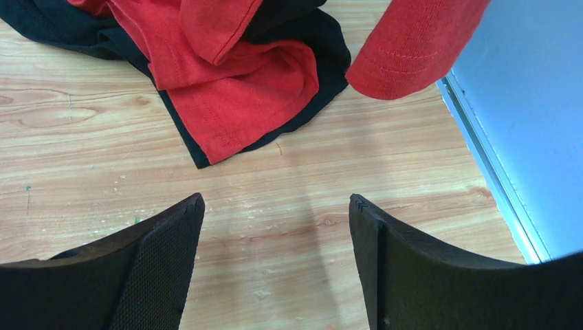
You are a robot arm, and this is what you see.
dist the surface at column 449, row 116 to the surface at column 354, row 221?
The Euclidean distance from the surface at column 449, row 116 to the surface at column 354, row 221 measures 19.0 centimeters.

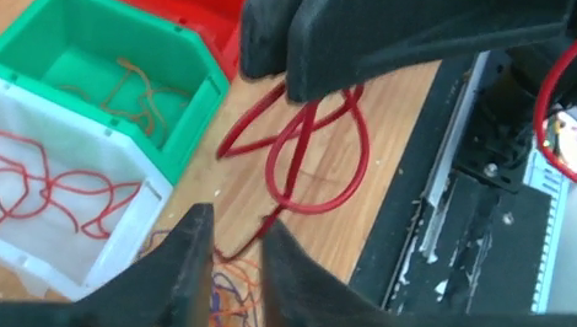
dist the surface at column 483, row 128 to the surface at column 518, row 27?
The Euclidean distance from the surface at column 483, row 128 to the surface at column 518, row 27 measures 49.2 centimeters.

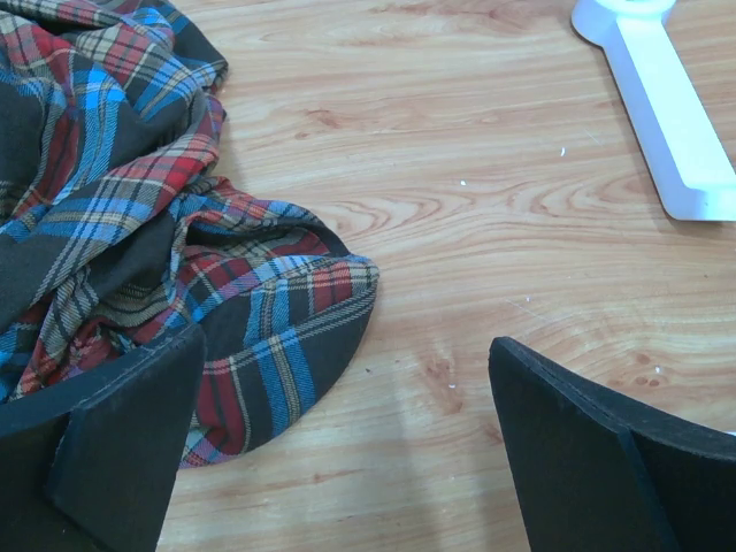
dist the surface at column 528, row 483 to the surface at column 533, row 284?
The Euclidean distance from the surface at column 528, row 483 to the surface at column 533, row 284 measures 14.5 centimeters.

